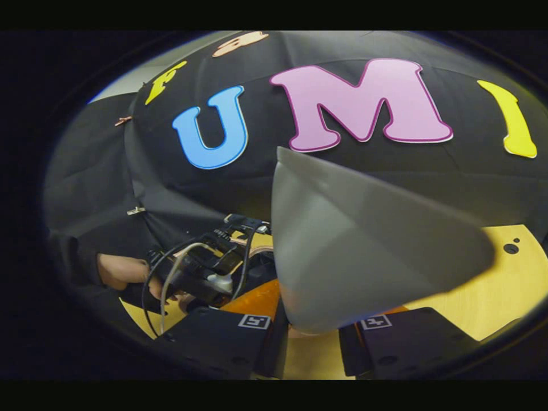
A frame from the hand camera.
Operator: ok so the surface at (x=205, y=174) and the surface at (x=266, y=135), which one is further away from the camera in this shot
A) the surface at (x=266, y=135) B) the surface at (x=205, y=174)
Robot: B) the surface at (x=205, y=174)
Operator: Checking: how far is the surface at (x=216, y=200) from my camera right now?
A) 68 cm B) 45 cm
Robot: A) 68 cm
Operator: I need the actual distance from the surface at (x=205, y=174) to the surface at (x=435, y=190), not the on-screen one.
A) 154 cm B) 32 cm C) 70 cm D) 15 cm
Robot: C) 70 cm
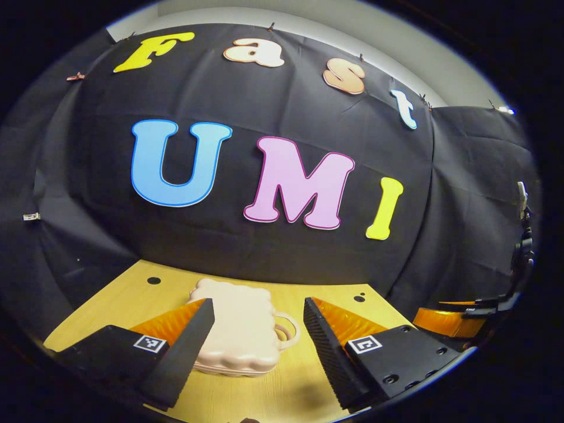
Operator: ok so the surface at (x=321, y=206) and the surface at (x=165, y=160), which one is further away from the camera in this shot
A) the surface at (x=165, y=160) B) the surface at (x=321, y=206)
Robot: B) the surface at (x=321, y=206)
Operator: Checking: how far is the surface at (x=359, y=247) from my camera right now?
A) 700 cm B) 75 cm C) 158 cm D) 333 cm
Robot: B) 75 cm
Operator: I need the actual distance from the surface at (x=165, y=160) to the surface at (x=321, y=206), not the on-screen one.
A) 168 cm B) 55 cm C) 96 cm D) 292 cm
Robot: B) 55 cm
